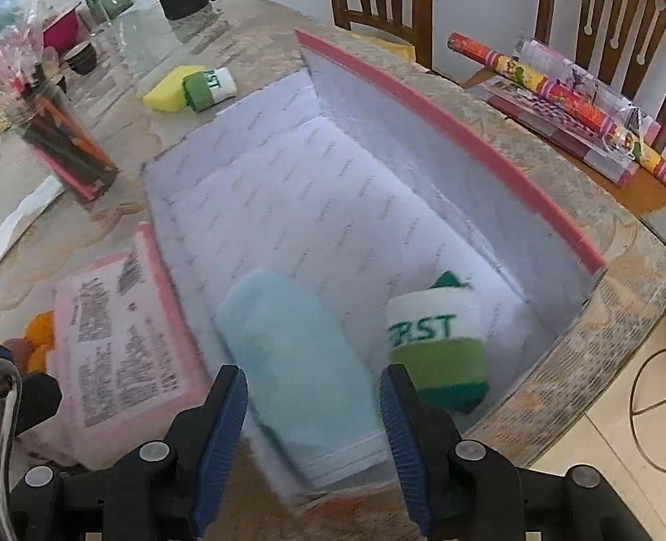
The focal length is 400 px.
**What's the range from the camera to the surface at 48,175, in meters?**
0.419 meters

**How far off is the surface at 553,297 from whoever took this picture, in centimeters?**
18.0 centimeters

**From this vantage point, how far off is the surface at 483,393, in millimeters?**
166 millimeters

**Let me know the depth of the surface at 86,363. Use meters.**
0.191 meters

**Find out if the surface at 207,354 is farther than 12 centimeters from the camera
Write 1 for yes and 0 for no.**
1

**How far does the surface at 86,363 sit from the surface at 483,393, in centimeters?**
20.9 centimeters

